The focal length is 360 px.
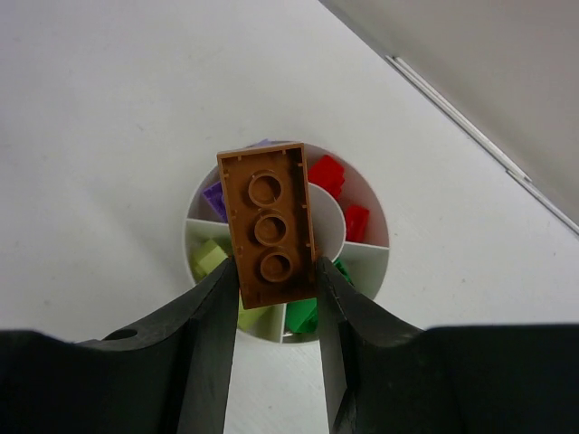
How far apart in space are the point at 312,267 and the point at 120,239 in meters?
0.24

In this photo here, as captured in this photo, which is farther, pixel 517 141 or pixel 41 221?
pixel 517 141

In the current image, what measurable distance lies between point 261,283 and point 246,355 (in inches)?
7.57

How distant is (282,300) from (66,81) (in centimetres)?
34.1

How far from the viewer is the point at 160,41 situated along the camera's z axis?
1.249 feet

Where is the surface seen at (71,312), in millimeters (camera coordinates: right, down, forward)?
(-183, 77, 294)

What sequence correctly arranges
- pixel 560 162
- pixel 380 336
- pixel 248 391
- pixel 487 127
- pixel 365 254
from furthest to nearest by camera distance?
pixel 487 127, pixel 560 162, pixel 248 391, pixel 365 254, pixel 380 336

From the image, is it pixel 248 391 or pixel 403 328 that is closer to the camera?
pixel 403 328

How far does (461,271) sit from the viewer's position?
373mm

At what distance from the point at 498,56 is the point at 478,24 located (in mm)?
40

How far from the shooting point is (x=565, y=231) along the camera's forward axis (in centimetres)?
41.6

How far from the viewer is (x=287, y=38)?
414mm

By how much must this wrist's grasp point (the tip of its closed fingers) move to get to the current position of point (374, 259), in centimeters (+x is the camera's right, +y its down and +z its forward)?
(6.7, 1.0, 11.8)

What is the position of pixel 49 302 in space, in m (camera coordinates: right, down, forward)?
(-0.200, 0.069, 0.293)

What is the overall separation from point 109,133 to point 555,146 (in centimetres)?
47.5

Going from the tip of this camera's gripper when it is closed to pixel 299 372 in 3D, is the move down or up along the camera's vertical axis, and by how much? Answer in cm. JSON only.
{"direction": "down", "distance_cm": 11.6}

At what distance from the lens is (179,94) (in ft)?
1.21

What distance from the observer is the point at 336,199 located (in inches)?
11.62

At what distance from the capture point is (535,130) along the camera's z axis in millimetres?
401

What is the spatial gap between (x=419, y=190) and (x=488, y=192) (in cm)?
8.9

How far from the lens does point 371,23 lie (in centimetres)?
45.0

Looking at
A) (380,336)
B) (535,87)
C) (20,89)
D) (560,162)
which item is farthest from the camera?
(560,162)

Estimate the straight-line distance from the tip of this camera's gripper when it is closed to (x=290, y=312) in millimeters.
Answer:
97

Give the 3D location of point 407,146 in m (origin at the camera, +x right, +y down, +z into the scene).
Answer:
(0.131, -0.083, 0.404)

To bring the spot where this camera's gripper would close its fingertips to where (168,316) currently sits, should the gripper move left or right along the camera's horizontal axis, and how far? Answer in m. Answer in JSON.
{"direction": "left", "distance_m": 0.025}

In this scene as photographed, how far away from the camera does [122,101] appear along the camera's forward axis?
353 mm

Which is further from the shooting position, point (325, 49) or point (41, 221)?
point (325, 49)
